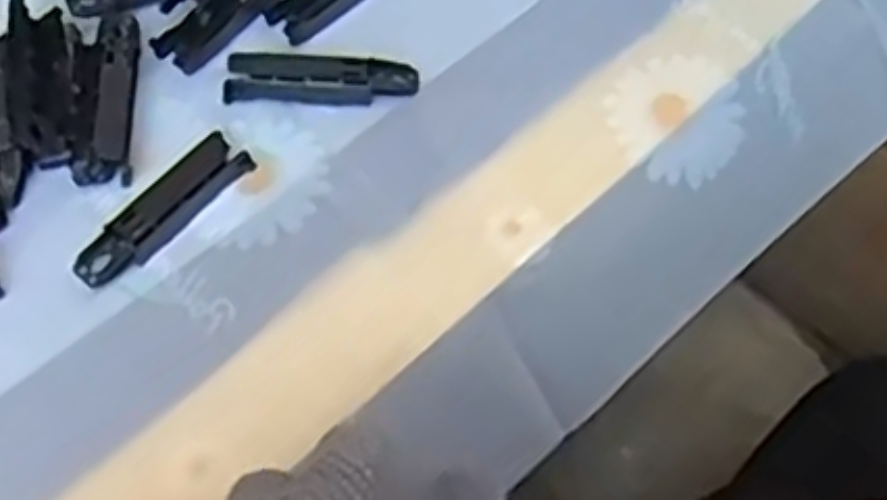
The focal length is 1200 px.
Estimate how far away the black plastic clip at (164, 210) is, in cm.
38.4
